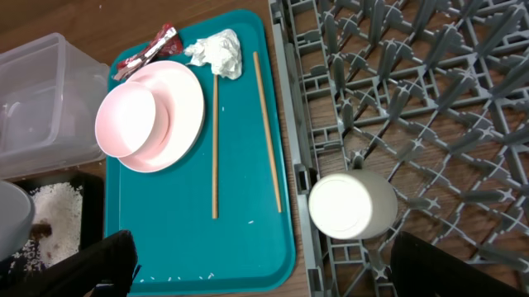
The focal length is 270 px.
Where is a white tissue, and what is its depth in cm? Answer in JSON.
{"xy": [216, 50], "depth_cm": 39.3}
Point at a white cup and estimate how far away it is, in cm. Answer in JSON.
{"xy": [351, 198], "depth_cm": 22.8}
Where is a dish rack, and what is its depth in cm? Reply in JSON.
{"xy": [405, 70], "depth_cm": 32.3}
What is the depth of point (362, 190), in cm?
22.6
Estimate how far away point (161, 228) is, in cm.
40.6
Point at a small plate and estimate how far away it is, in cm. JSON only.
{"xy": [166, 77], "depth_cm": 43.7}
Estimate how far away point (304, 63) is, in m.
0.38
